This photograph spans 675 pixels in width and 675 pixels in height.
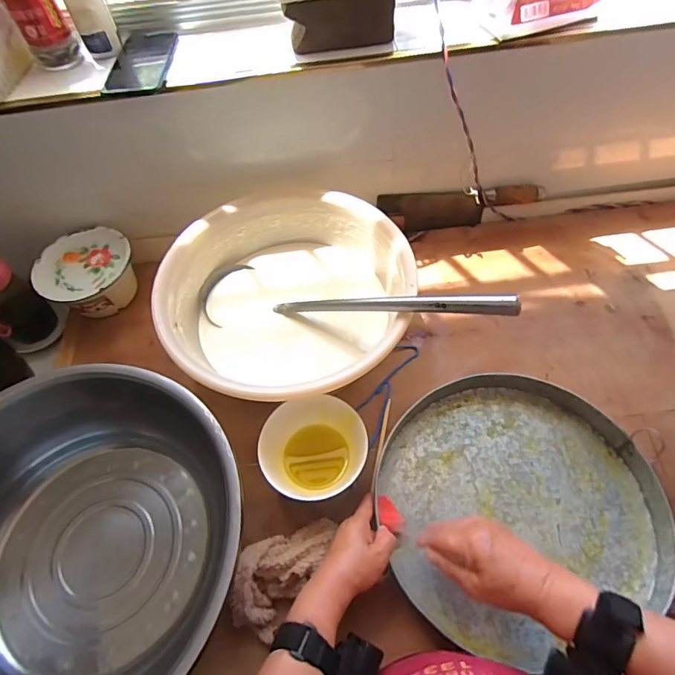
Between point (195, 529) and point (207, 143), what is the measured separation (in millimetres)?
639

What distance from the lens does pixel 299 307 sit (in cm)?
64.0

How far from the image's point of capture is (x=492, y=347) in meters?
0.664

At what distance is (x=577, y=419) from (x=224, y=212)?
1.913 feet

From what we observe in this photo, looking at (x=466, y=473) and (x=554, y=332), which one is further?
(x=554, y=332)

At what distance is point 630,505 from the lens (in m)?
0.525

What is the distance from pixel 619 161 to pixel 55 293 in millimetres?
1062

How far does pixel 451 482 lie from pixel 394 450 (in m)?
0.081

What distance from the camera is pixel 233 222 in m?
0.686

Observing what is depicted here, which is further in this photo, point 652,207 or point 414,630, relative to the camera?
point 652,207

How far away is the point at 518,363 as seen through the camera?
2.118 feet

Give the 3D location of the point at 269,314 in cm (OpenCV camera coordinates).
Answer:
(-10.5, -3.5, 67.8)

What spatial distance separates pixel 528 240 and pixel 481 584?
0.587 metres

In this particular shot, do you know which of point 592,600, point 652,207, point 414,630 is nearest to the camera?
point 592,600

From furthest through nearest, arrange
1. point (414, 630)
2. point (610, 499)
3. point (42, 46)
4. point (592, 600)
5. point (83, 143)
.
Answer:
point (83, 143) > point (42, 46) > point (610, 499) > point (414, 630) > point (592, 600)

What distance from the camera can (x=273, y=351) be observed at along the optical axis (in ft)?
2.134

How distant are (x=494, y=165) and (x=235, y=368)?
617mm

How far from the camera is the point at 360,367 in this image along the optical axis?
0.542m

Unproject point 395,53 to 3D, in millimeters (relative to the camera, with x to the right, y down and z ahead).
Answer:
(80, -388, 602)

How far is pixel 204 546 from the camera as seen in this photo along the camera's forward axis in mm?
517

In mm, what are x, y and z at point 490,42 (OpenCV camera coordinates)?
(205, -395, 591)

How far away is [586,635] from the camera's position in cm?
35.0

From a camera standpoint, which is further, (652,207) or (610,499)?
(652,207)
